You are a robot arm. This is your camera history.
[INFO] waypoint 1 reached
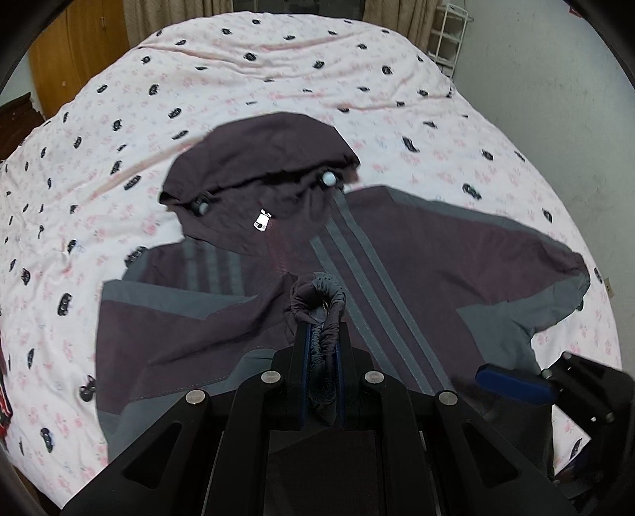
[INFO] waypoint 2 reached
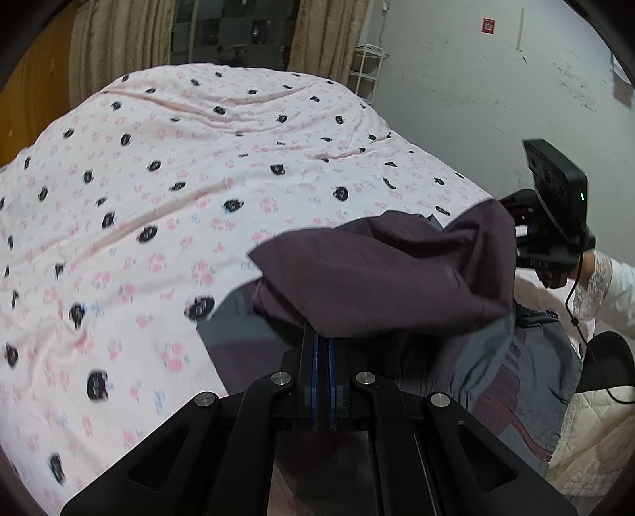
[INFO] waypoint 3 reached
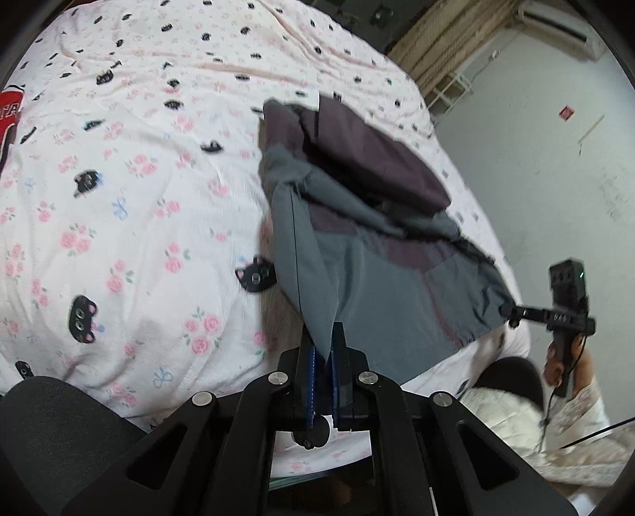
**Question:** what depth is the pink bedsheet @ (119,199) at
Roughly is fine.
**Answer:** 14 centimetres

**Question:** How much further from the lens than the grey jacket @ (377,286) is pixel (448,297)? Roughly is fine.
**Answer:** 6 centimetres

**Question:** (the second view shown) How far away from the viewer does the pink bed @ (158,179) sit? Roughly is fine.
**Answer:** 37 centimetres

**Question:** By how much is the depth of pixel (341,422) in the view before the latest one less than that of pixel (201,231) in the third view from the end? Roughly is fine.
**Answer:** 13 centimetres

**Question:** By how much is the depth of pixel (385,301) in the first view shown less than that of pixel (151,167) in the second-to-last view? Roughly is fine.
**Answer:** 21 centimetres

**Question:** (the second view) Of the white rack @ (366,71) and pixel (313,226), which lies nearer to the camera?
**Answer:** Pixel (313,226)

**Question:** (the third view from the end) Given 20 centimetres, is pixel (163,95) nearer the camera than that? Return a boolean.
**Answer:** False

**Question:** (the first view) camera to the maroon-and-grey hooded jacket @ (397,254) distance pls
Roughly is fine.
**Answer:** 20 centimetres

